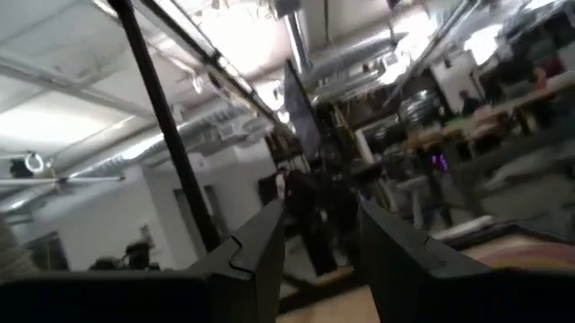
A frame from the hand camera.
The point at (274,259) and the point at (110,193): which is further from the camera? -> The point at (110,193).
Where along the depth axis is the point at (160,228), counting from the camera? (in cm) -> 478 cm.
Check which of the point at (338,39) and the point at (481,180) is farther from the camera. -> The point at (338,39).
